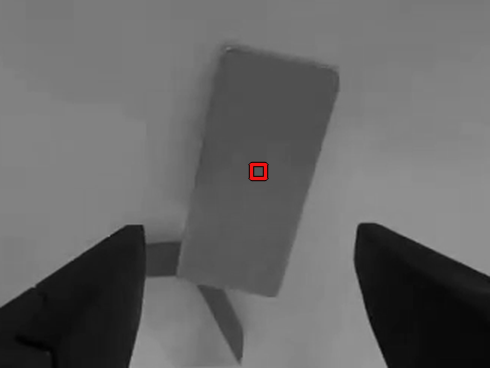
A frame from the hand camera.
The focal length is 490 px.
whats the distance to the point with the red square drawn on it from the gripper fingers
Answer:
The point with the red square drawn on it is 21 mm away.
